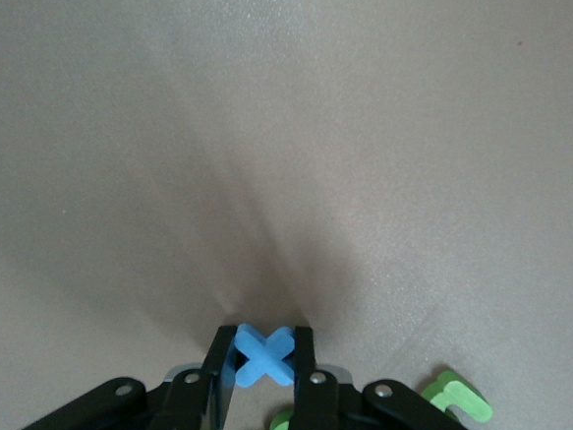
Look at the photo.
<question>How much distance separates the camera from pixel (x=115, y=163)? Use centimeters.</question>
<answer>14.6</answer>
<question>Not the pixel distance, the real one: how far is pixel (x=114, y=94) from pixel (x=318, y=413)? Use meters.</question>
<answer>0.128</answer>
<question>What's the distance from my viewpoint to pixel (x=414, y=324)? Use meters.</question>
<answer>0.154</answer>
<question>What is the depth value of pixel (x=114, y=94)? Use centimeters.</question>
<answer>14.2</answer>
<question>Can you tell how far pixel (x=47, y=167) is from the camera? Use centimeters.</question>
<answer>14.6</answer>
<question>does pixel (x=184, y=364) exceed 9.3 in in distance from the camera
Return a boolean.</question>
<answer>false</answer>
